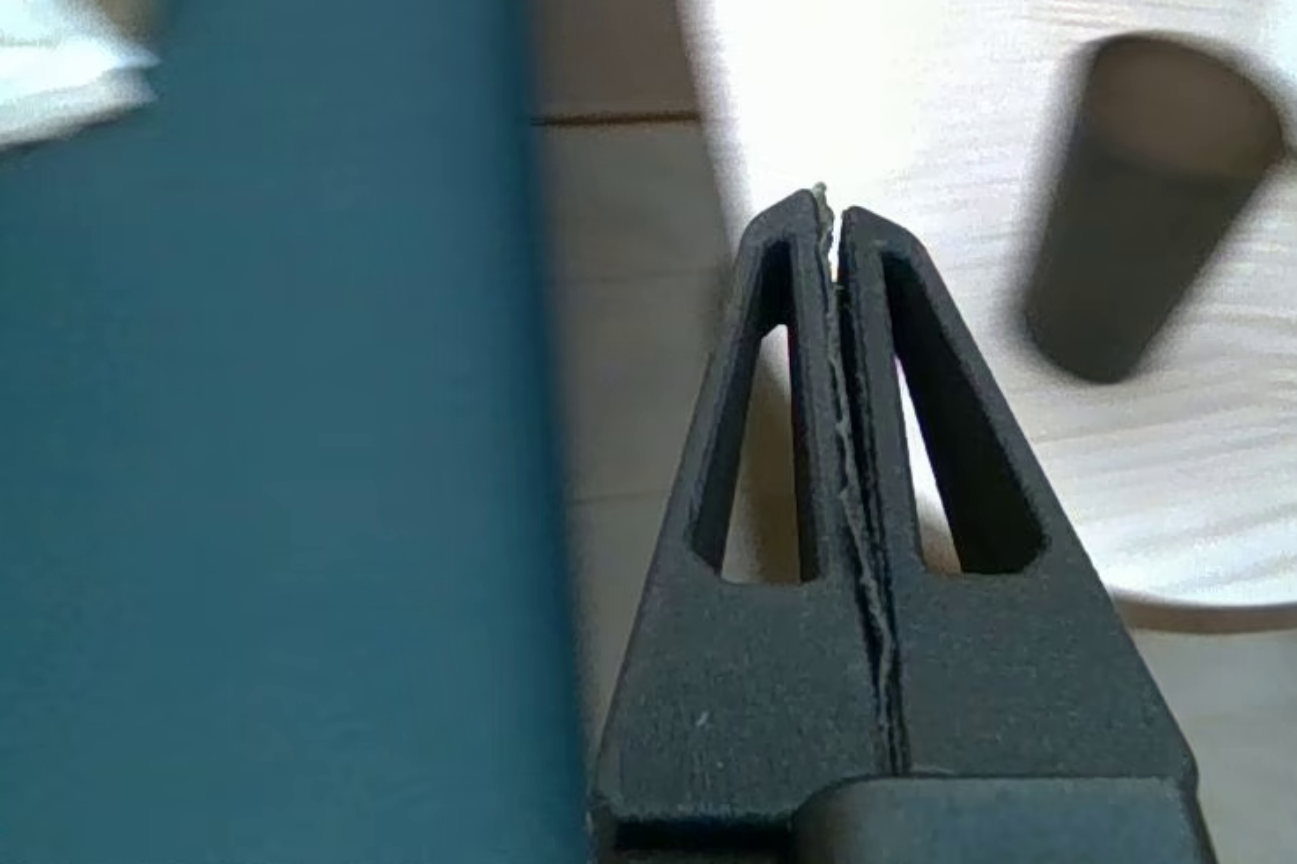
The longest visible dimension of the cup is 5 inches.
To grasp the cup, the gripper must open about 2 inches.
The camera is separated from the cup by 15 inches.
